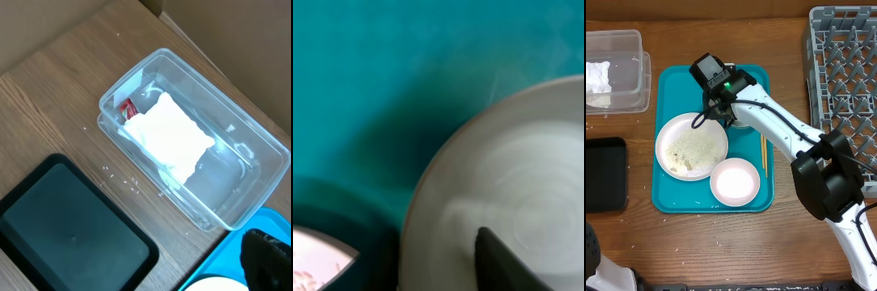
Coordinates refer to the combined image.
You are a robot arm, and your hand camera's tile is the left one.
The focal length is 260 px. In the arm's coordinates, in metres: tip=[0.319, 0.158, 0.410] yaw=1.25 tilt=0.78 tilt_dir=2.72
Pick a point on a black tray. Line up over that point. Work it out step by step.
Black tray: pixel (67, 234)
Where the gripper would land: (93, 234)
Gap right in the image ~ -0.048 m
Gap up in the image ~ -0.001 m
Image right, in the arm's axes = (cos(yaw), sin(yaw)) = (cos(1.25), sin(1.25)) = (0.315, 0.949)
Image up, in the arm's axes = (-sin(yaw), cos(yaw)) = (-0.949, 0.315)
Move = gap right * image right + gap up * image up = -0.048 * (0.315, 0.949) + (-0.001) * (-0.949, 0.315) = (-0.014, -0.046) m
Goal = tip + move = (0.319, 0.158) + (-0.014, -0.046) = (0.305, 0.112) m
Length of the move = sqrt((-0.014)**2 + (-0.046)**2) = 0.048 m
Already lined up (within 0.02 m)? 0.048 >= 0.02, so no
